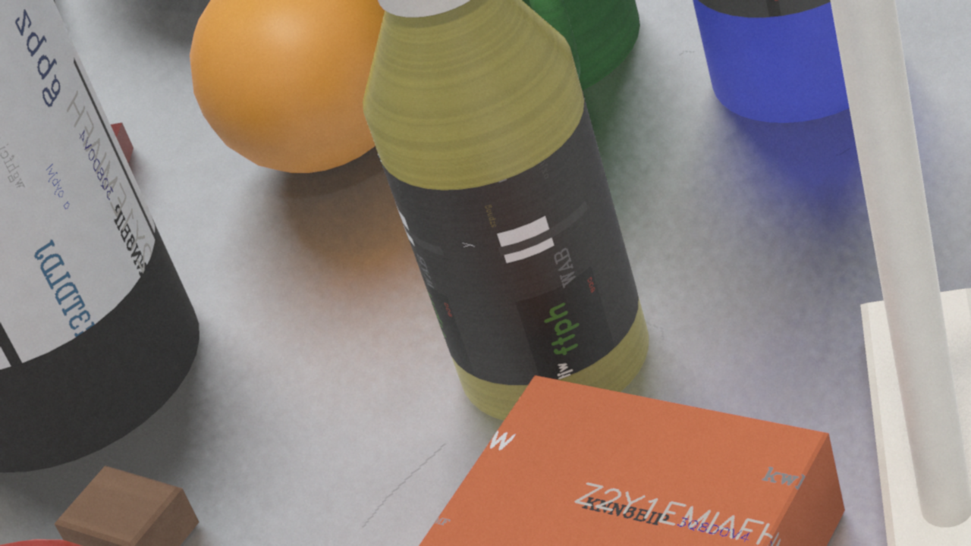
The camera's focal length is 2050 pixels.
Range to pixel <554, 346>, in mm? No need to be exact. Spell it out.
Five hundred forty-nine millimetres

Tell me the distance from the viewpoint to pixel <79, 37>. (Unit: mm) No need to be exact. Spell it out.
Eight hundred two millimetres

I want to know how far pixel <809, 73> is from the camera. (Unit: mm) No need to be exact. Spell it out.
Six hundred thirty millimetres

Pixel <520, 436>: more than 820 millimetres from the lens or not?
No

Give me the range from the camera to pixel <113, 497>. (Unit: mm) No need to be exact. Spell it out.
Five hundred sixty-four millimetres

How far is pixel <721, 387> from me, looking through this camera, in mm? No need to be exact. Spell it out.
Five hundred fifty-nine millimetres

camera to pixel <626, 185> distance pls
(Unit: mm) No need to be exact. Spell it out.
Six hundred forty millimetres

